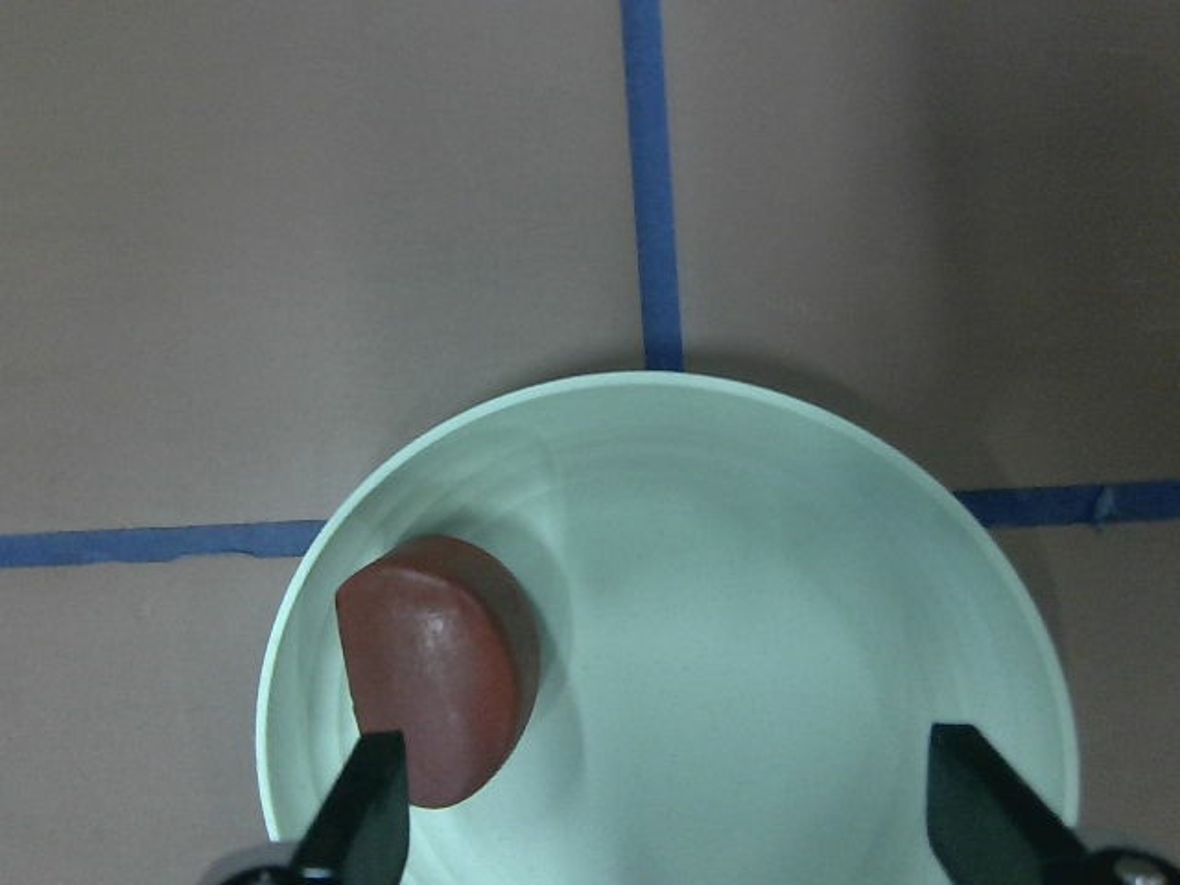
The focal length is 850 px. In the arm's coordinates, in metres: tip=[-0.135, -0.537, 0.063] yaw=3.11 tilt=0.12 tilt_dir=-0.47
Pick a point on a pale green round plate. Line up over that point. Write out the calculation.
Pale green round plate: pixel (767, 600)
Where the gripper would land: (671, 646)
Error right in the picture ≈ 0.025 m
Error up in the picture ≈ 0.013 m
Picture right, in the arm's axes = (cos(yaw), sin(yaw)) = (cos(3.11), sin(3.11)) = (-1.000, 0.032)
Picture up, in the arm's axes = (-sin(yaw), cos(yaw)) = (-0.032, -1.000)
Move = error right × picture right + error up × picture up = 0.025 × (-1.000, 0.032) + 0.013 × (-0.032, -1.000) = (-0.025, -0.012) m
Goal = tip + move = (-0.135, -0.537) + (-0.025, -0.012) = (-0.160, -0.549) m
Distance to move = √((-0.025)² + (-0.012)²) = 0.028 m
Lined up before moving (within 0.02 m)? 0.028 ≥ 0.02, so no
